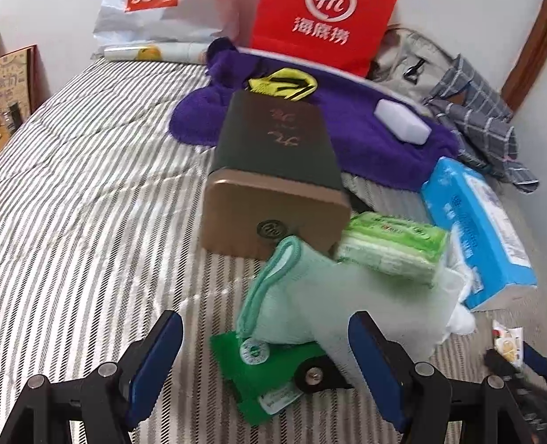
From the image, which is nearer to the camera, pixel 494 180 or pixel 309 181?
pixel 309 181

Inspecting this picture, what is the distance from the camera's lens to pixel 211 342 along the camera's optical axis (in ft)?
0.45

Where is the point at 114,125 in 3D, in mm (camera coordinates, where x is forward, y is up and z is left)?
(238, 106, 165)

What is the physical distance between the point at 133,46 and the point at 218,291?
0.42 metres

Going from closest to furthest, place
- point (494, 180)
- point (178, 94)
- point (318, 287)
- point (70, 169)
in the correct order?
point (318, 287), point (70, 169), point (178, 94), point (494, 180)

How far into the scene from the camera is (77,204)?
169 millimetres

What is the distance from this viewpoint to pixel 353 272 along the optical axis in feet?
0.54

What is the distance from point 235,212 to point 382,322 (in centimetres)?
10.5

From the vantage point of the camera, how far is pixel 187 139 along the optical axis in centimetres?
23.5

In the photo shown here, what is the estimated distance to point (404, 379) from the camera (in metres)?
0.06

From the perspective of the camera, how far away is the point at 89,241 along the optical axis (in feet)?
0.51

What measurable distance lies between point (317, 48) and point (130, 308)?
48.2 centimetres

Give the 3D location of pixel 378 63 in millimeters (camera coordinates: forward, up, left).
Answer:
(449, 322, -210)

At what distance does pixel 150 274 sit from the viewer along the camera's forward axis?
0.15m

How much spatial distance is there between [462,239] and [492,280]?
5.5cm

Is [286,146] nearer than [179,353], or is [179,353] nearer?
[179,353]

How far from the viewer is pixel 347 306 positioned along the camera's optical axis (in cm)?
14.8

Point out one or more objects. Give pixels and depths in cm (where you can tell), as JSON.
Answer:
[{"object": "pale green cloth", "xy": [341, 299], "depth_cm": 15.0}, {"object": "dark tin box", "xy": [274, 176], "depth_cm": 13.9}, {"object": "green packet", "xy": [265, 367], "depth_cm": 13.3}, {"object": "purple towel", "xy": [358, 136]}, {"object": "blue tissue pack", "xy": [477, 224], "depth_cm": 19.8}]
